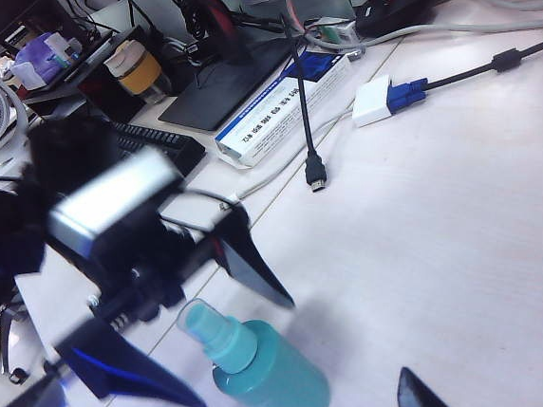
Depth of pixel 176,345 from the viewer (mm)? ~401 mm
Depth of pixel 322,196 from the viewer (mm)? ~426 mm
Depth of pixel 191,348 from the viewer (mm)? ~388 mm
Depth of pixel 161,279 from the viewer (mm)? ~286 mm
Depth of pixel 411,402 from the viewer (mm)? ~84 mm
